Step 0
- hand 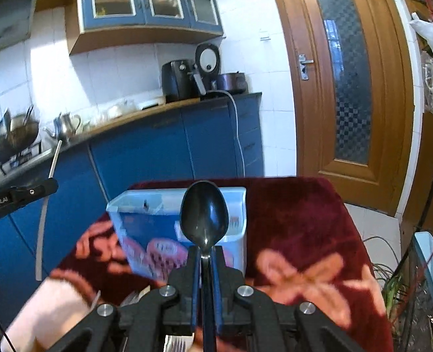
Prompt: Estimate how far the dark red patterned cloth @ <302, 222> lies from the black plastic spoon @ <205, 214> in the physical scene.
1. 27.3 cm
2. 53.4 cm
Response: 1

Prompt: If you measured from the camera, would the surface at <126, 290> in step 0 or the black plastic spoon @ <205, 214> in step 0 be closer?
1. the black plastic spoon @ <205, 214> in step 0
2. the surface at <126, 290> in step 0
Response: 1

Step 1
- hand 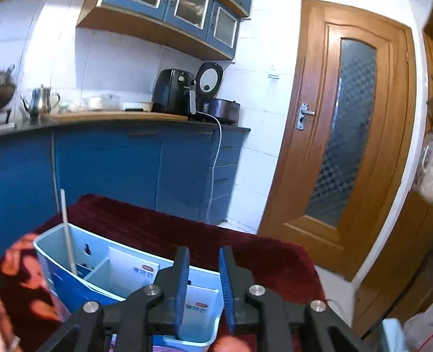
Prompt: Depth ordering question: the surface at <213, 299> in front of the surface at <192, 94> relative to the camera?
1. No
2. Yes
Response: 2

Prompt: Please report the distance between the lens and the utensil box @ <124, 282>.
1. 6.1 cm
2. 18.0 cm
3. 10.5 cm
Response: 2

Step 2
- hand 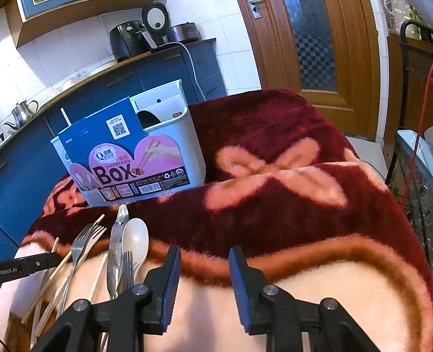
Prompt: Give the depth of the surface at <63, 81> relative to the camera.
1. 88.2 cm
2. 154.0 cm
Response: 1

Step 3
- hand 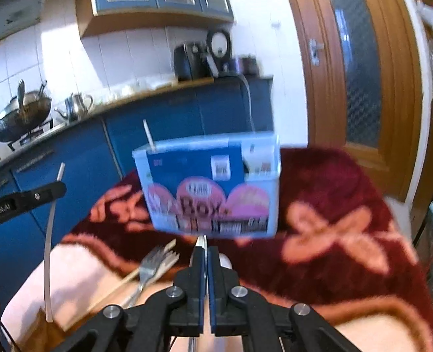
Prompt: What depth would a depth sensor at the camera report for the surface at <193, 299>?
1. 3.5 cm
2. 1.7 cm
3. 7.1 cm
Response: 3

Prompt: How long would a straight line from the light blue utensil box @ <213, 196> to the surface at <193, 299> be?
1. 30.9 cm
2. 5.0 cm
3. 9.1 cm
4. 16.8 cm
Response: 4

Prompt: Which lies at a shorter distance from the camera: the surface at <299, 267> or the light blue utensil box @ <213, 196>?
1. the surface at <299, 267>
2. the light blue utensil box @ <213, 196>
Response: 1

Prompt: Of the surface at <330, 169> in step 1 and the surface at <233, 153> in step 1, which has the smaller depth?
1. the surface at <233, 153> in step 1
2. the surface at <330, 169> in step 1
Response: 2

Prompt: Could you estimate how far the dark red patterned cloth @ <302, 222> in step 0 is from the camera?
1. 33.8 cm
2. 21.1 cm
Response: 1

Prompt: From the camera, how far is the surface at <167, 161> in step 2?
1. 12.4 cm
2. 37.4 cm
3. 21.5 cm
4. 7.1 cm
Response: 3

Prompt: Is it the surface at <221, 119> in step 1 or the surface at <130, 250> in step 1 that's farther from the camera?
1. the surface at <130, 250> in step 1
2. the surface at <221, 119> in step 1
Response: 2

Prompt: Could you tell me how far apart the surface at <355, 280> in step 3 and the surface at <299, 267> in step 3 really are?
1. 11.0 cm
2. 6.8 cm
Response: 2

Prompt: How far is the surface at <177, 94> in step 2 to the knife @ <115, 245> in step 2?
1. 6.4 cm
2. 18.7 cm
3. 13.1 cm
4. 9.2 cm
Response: 2

